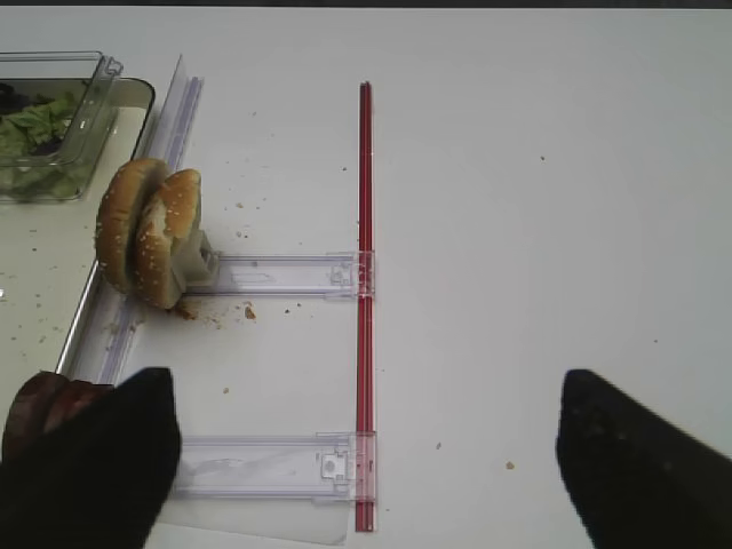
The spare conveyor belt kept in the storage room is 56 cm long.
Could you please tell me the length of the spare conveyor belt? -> The spare conveyor belt is 56 cm long.
depth of the sesame buns at pixel <150, 235>
Report lengths in centimetres. -> About 33.1 cm
Please compare the meat patties at pixel <45, 406> and the surface at <520, 61> and say which is nearer to the camera. -> The meat patties at pixel <45, 406>
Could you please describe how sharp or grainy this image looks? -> The image looks a little soft and grainy, though the main objects are still clear.
What's the range from the camera to the surface at <398, 422>? Report lengths in centimetres. -> About 34.6 cm
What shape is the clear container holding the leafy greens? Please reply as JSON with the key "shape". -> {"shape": "rectangular"}
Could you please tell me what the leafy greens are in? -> A clear plastic container
